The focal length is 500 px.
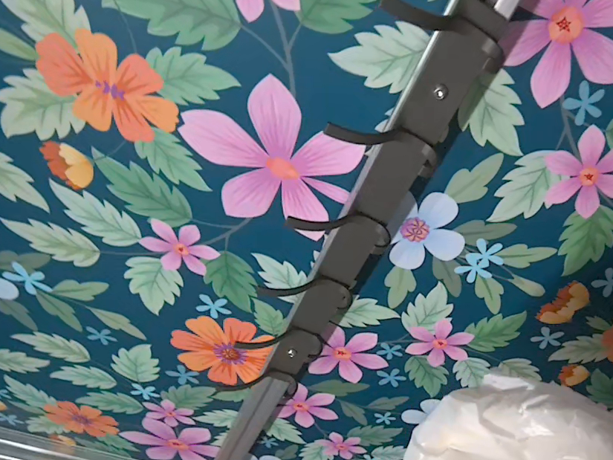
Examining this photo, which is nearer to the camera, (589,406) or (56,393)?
(589,406)

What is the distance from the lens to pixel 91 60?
1.275 ft

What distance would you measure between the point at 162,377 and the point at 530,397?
492 millimetres

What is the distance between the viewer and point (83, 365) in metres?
0.639

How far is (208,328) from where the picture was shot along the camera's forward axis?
55.1cm

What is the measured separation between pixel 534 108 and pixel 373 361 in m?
0.320

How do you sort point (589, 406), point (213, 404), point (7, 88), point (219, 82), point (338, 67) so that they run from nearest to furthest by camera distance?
point (589, 406), point (338, 67), point (219, 82), point (7, 88), point (213, 404)

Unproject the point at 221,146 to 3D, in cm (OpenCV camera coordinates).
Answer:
(-5.5, -5.4, 40.6)

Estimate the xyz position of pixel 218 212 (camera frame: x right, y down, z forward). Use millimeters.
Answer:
(-64, -10, 447)

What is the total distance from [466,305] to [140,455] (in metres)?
0.551

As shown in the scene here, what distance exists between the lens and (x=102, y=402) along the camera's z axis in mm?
691

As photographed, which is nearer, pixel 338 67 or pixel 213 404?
pixel 338 67

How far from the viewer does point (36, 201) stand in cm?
48.6

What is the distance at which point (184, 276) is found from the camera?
506 mm

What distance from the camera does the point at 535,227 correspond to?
39.3cm

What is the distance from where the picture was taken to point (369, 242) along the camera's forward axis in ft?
1.275

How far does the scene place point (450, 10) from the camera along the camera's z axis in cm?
28.6

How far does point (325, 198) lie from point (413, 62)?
12.5 centimetres

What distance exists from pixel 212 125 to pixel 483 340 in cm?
31.5

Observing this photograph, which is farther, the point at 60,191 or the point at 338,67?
the point at 60,191

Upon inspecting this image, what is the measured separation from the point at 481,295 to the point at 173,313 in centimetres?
30.8

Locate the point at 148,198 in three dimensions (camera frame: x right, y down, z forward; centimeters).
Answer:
(-11.7, -2.0, 45.5)

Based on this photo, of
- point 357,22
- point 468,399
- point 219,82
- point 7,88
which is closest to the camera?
point 468,399
